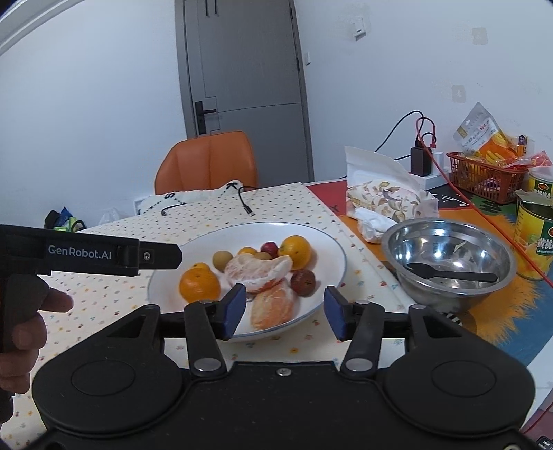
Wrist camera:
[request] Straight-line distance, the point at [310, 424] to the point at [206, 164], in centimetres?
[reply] 112.2 cm
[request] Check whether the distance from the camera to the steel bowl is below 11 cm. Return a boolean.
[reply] False
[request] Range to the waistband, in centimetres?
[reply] I can't spot any waistband.
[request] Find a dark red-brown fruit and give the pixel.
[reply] [303, 282]
